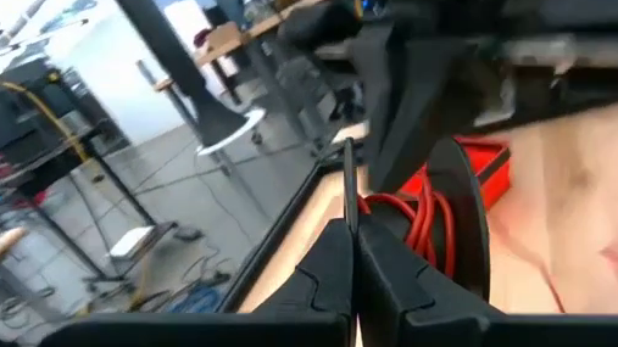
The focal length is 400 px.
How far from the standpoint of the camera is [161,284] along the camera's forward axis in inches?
94.01

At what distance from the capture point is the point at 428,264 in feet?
0.242

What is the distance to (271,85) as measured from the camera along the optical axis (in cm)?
266.9

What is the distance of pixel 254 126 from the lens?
76.13 inches

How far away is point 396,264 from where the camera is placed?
0.074 meters

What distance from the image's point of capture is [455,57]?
16.7cm

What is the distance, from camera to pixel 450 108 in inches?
7.56

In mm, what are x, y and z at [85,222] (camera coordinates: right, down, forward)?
(-1857, 405, 3316)

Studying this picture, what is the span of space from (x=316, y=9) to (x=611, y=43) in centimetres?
14.7

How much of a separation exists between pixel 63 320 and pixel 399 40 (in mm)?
2749

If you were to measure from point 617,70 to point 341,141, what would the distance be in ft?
1.960

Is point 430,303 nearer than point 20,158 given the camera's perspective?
Yes

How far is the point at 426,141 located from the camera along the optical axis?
0.612 ft

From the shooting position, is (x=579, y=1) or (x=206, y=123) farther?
(x=206, y=123)

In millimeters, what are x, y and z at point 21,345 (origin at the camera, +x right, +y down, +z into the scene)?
(-1575, 941, 2192)

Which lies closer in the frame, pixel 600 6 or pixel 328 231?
pixel 328 231

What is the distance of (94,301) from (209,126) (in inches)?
63.64

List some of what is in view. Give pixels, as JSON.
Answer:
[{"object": "red windings", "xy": [413, 217]}, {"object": "small black spool", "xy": [443, 217]}]
